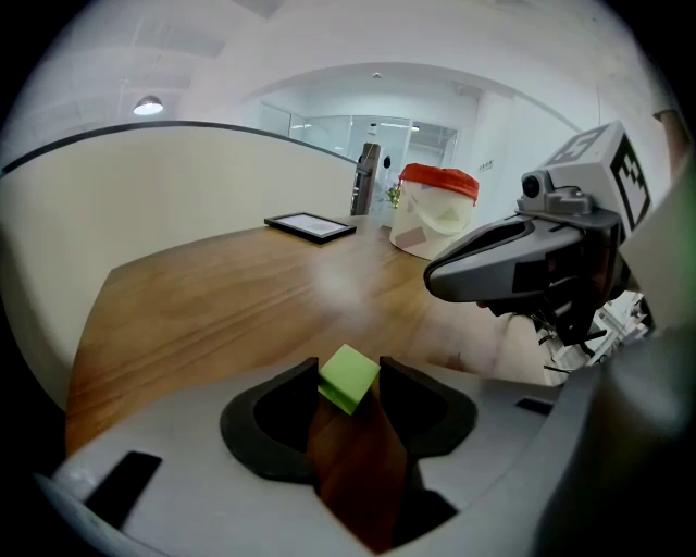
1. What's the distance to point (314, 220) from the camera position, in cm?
45.6 cm
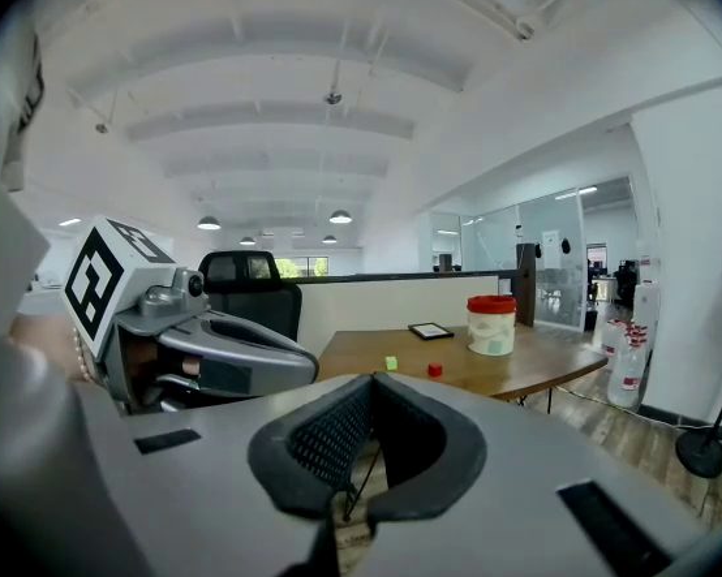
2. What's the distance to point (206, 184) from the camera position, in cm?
363.0 cm
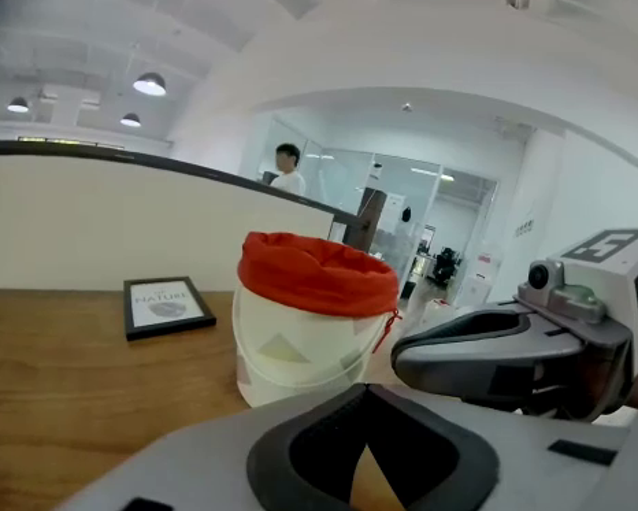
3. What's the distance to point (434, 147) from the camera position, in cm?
288.2 cm
